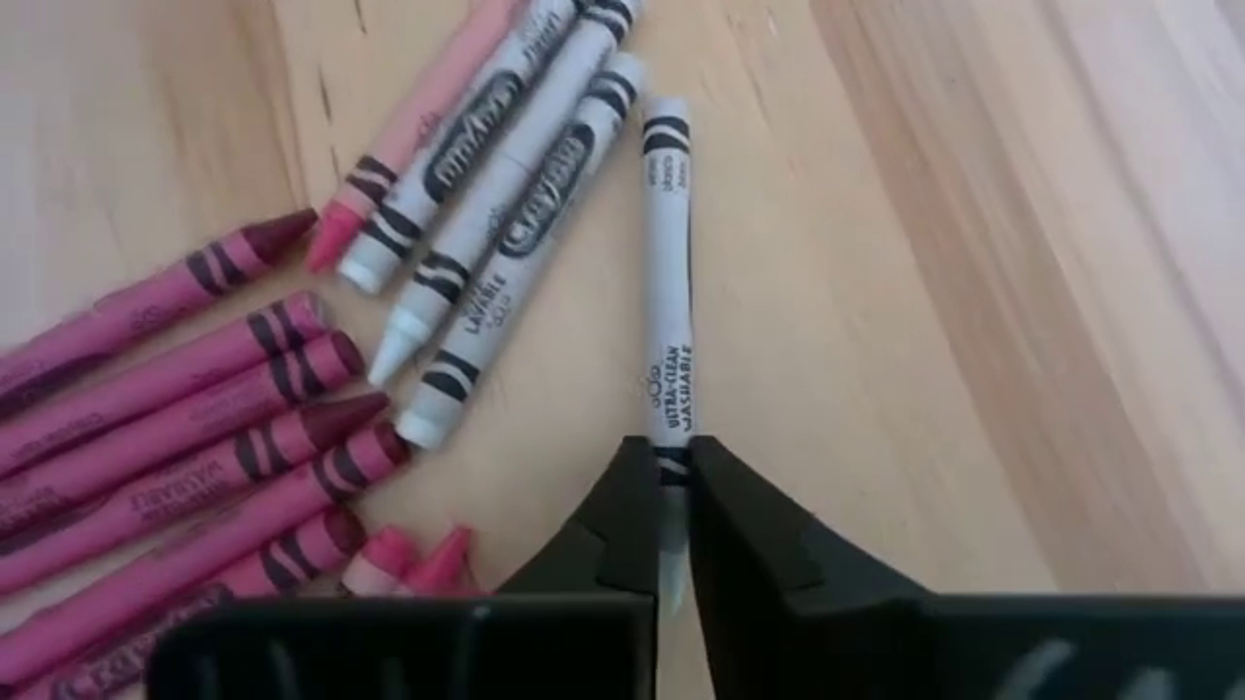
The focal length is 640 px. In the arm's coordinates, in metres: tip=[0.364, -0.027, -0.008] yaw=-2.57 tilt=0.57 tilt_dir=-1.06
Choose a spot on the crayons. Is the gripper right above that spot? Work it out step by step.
Crayons: at (292, 420)
Spot straight below the gripper: (677, 461)
Gap right in the picture ≈ -0.064 m
Gap up in the picture ≈ 0.006 m
Picture right, in the arm's axes = (cos(yaw), sin(yaw)) = (cos(-2.57), sin(-2.57)) = (-0.841, -0.541)
Picture up, in the arm's axes = (-sin(yaw), cos(yaw)) = (0.541, -0.841)
Move = gap right · picture right + gap up · picture up = -0.064 · (-0.841, -0.541) + 0.006 · (0.541, -0.841) = (0.057, 0.030) m
Goal = tip + move = (0.364, -0.027) + (0.057, 0.030) = (0.421, 0.003) m
Distance to move = √(0.057² + 0.030²) = 0.064 m
Lined up (within 0.02 m)? 0.064 ≥ 0.02, so no
